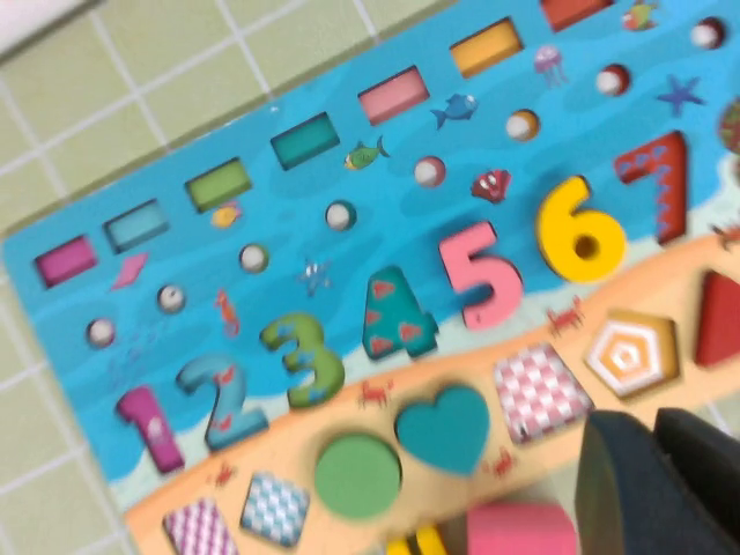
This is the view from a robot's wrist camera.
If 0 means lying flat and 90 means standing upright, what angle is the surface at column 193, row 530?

3°

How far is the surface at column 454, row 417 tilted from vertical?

87°

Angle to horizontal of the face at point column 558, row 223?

4°

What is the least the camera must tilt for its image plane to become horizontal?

6°

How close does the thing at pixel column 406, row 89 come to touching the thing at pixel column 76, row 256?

12.4 cm

